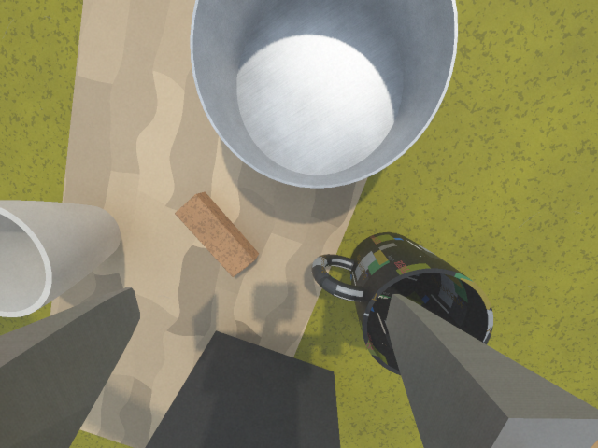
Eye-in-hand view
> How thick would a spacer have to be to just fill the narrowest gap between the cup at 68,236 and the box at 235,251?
around 6.3 centimeters
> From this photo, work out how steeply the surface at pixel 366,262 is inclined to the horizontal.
around 88°
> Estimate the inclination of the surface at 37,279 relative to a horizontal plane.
around 79°
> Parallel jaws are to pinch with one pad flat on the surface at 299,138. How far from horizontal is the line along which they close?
around 90°
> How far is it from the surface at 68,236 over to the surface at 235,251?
around 11.7 centimeters
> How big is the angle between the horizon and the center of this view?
around 76°
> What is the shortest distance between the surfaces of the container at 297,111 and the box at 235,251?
around 6.0 centimeters
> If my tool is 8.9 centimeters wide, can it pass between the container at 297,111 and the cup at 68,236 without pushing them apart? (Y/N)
Y
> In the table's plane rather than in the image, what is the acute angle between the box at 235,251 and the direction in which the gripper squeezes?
around 49°
